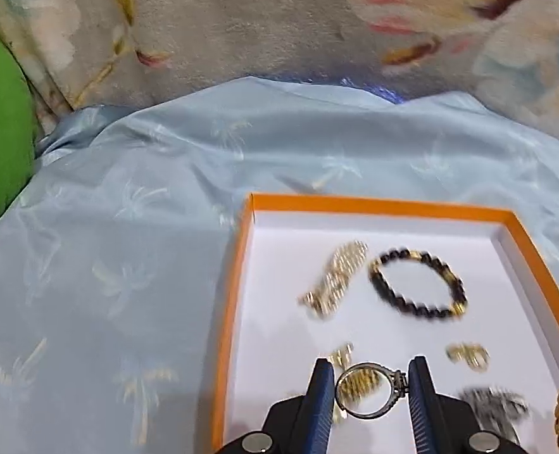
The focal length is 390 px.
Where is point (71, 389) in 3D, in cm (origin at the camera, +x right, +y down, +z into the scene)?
(-12.5, 8.6, 18.8)

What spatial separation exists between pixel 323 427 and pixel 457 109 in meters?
0.303

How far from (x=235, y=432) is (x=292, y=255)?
13.1cm

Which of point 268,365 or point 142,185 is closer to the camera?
point 268,365

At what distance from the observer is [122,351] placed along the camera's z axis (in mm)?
210

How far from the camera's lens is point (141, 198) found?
310 mm

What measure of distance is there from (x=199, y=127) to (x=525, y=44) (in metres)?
0.323

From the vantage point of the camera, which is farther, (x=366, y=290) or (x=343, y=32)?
(x=343, y=32)

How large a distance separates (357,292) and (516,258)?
129 millimetres

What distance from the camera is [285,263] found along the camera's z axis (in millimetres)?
265

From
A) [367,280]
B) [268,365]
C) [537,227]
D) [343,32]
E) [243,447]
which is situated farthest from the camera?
[343,32]

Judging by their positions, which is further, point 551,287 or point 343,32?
point 343,32

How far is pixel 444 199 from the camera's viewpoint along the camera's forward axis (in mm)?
293

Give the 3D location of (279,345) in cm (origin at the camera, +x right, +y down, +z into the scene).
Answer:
(-0.1, 6.7, 21.6)

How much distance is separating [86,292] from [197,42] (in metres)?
0.252

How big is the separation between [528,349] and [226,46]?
367 millimetres

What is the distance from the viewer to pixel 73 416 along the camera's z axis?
17.5 centimetres

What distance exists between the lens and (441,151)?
0.308 metres

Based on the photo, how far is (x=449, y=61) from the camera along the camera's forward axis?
333 mm

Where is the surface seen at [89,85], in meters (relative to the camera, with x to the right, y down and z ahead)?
(-0.225, -0.162, 0.391)

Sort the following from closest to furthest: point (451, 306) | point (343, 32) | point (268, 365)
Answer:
1. point (268, 365)
2. point (451, 306)
3. point (343, 32)

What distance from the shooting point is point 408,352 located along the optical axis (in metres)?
0.208

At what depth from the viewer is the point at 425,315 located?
0.228 metres
